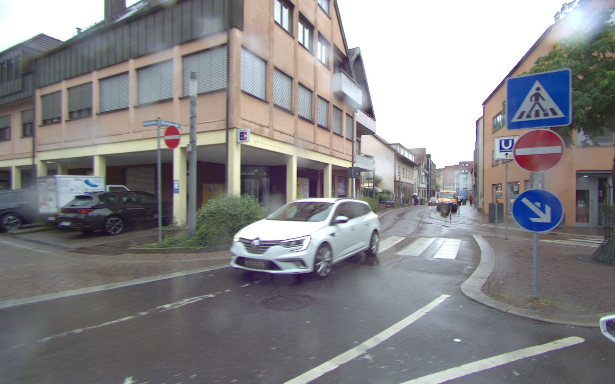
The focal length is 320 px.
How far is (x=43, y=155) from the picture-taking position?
16904 millimetres

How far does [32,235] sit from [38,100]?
32.0 ft

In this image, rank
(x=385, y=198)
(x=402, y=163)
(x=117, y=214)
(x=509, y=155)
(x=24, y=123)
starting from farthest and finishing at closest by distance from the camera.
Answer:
(x=402, y=163)
(x=385, y=198)
(x=24, y=123)
(x=117, y=214)
(x=509, y=155)

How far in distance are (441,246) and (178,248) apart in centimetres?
725

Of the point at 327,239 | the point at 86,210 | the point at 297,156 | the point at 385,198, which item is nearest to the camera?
the point at 327,239

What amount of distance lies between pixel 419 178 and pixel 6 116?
205ft

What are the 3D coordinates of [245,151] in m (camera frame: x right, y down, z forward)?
(-2.87, -1.81, 14.04)

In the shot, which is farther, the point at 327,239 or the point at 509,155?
the point at 327,239

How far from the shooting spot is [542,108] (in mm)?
4374

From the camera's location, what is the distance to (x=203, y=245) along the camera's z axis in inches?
322

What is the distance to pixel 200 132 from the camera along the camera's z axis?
11.5m

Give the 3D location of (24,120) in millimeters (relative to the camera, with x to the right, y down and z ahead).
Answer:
(-18347, -4580, 20303)

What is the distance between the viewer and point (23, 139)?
20.2 m

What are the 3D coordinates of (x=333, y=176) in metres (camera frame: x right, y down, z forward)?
(1.94, -1.38, 25.44)

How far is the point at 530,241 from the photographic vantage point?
1003 centimetres

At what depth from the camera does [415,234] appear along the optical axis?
39.4 ft

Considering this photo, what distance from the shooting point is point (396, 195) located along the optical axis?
4599cm

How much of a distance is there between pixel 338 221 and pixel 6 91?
80.8ft

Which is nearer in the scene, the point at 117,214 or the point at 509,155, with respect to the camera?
the point at 509,155

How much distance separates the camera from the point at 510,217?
4.59 meters

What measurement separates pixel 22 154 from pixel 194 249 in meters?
19.9

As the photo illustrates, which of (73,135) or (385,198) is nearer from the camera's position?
(73,135)

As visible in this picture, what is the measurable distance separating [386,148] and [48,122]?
126 ft
